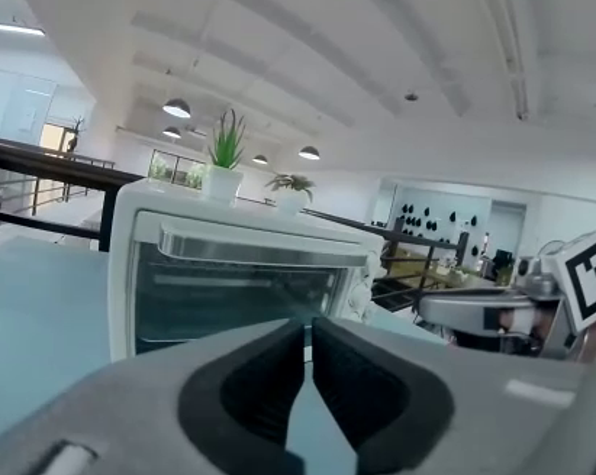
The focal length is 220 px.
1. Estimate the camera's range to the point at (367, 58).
About 9.1 ft
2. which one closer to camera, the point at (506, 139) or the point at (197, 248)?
The point at (197, 248)
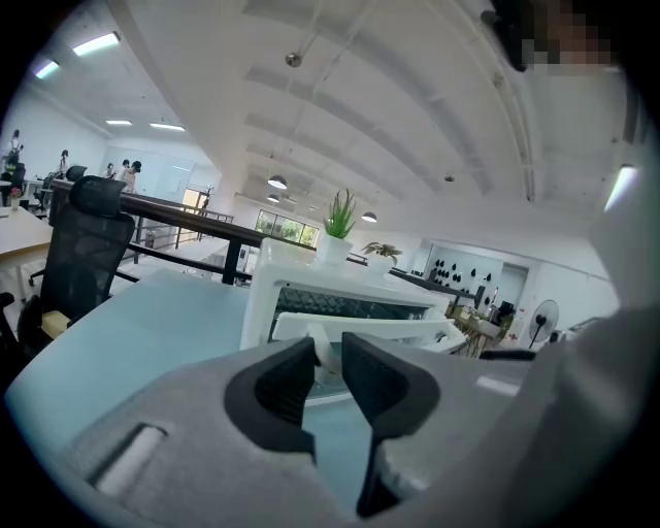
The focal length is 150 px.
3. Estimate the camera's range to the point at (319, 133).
About 10.2 ft
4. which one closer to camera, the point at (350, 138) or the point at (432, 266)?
The point at (350, 138)
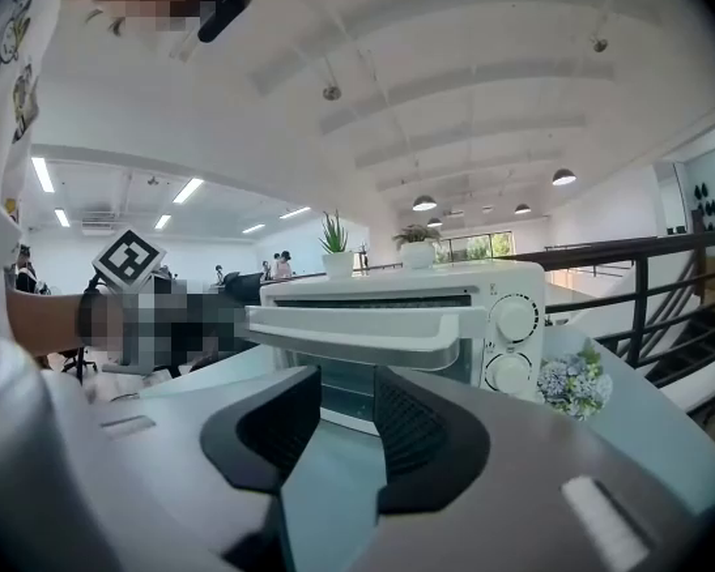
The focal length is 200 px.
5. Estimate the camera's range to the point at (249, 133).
About 5.8 ft
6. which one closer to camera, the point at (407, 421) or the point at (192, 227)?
The point at (407, 421)
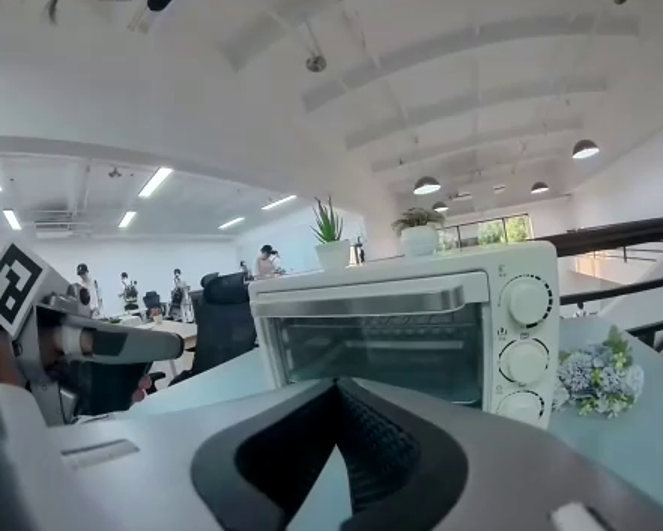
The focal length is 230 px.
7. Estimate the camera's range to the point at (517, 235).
About 15.4 ft
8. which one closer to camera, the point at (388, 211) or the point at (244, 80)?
The point at (244, 80)
